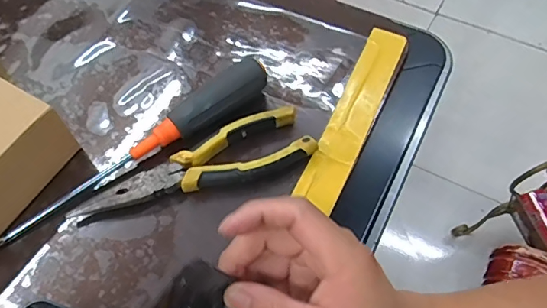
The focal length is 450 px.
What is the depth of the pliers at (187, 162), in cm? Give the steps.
Edges: (68, 214), (318, 143)
Real size across the line of sight ≈ 20.7 cm
Apparent size = √((318 − 68)² + (214 − 143)²) = 260 px
Depth = focal length × real size / apparent size = 450 × 20.7 / 260 = 35.8 cm
